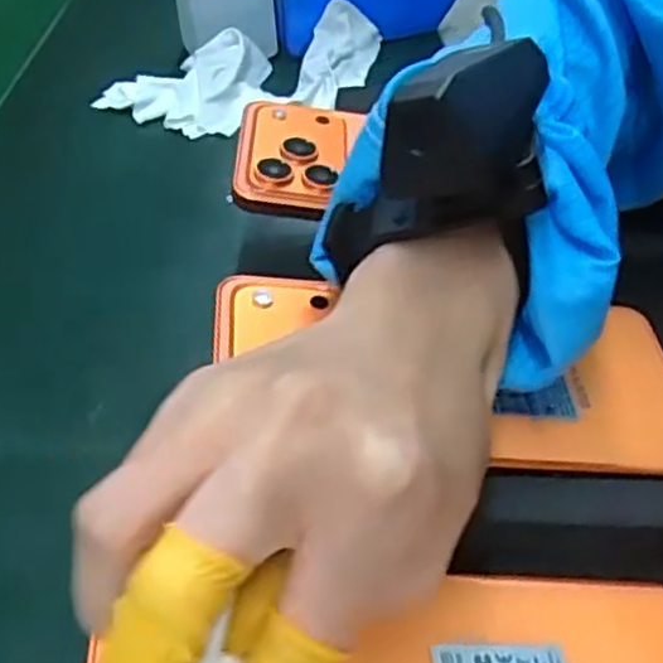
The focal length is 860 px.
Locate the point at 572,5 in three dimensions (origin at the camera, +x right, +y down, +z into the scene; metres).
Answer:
(0.088, -0.119, 0.306)

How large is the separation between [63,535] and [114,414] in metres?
0.048

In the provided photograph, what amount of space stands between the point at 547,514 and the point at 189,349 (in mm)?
156

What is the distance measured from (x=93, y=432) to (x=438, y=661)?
152 mm

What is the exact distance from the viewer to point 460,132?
223mm

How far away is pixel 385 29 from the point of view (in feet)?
1.699

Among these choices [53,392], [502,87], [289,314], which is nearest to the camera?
[502,87]

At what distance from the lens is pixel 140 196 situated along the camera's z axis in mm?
422

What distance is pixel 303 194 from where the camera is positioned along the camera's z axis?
1.144 feet

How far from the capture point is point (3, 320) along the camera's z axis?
0.363 m

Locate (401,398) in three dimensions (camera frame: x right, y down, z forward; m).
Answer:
(0.016, 0.015, 0.201)

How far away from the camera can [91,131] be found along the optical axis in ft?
1.527

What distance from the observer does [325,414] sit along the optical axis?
0.616 feet

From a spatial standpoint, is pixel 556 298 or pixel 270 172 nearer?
pixel 556 298

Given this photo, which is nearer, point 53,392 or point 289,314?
point 289,314

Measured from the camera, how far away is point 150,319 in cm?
36.2

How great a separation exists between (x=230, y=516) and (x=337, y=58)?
380 mm

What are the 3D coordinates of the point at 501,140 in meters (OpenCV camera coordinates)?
(0.046, -0.053, 0.233)

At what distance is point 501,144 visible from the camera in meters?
0.233

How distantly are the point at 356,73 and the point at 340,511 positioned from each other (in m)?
0.371

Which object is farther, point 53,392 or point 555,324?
point 53,392

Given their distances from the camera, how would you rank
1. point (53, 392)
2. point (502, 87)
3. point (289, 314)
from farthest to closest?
point (53, 392), point (289, 314), point (502, 87)

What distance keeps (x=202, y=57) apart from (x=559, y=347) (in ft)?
1.020
